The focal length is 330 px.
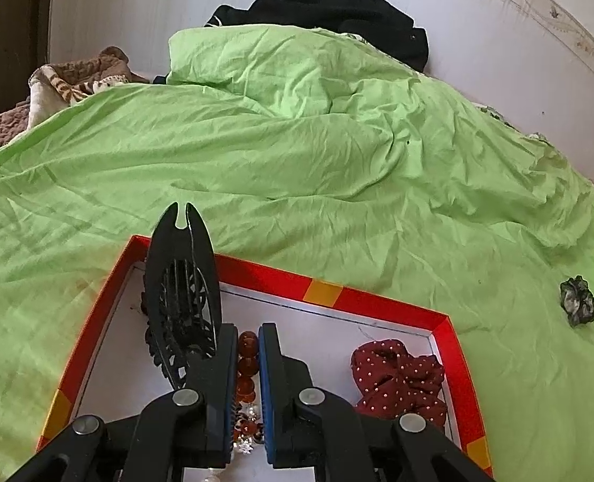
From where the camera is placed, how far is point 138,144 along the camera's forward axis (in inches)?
12.21

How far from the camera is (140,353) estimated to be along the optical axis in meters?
0.163

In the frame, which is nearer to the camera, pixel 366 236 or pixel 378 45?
pixel 366 236

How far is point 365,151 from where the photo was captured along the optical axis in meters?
0.418

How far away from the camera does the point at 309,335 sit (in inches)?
8.69

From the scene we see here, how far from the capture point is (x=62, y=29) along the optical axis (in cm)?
60.1

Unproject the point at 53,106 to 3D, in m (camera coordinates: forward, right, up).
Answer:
(0.313, -0.316, 0.187)

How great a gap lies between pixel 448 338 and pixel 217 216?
23.3 centimetres

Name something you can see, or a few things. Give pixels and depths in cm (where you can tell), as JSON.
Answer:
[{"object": "dark green scrunchie", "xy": [577, 300]}, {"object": "amber bead bracelet", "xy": [245, 363]}, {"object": "green sheet", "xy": [304, 160], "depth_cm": 36.7}]

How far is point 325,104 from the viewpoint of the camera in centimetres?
44.3

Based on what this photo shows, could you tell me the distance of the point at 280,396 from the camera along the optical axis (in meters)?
0.078

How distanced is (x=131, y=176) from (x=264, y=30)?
314 mm

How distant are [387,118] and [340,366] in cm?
36.8

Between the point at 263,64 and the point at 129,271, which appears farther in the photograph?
the point at 263,64

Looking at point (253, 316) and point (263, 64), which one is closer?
point (253, 316)

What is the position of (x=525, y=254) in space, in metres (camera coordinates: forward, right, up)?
(0.453, 0.393, -0.019)

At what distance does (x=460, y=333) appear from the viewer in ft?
0.955

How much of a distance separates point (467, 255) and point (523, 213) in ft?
0.627
